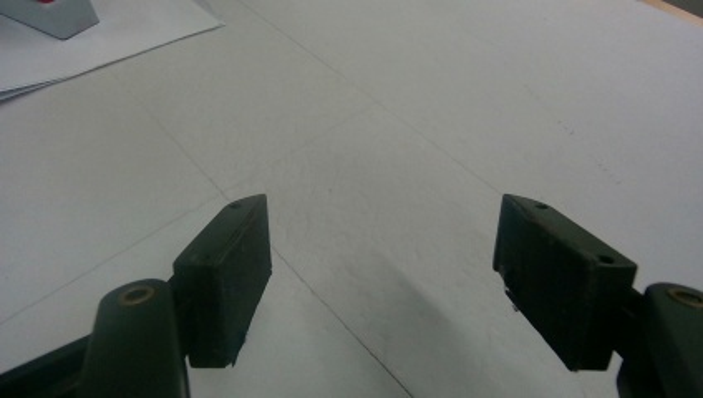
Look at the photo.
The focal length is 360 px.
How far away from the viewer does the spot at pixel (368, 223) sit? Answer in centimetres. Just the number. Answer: 14.4
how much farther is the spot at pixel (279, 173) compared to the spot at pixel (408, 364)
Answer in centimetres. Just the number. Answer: 3.7
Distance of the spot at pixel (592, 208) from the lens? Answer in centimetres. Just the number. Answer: 16.7
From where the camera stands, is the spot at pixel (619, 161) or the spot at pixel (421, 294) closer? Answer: spot at pixel (421, 294)
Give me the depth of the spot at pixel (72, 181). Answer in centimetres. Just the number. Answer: 13.6
